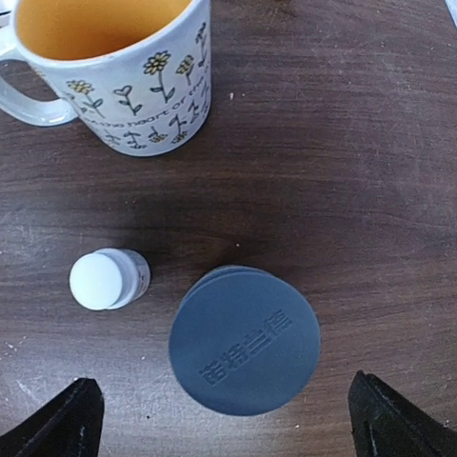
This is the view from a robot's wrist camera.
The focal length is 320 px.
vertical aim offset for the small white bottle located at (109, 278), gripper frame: 0.4 centimetres up
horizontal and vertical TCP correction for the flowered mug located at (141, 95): 3.6 centimetres left, 8.7 centimetres up
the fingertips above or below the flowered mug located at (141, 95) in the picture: below
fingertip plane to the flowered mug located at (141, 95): 7.6 centimetres
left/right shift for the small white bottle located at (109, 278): 5.6 centimetres left
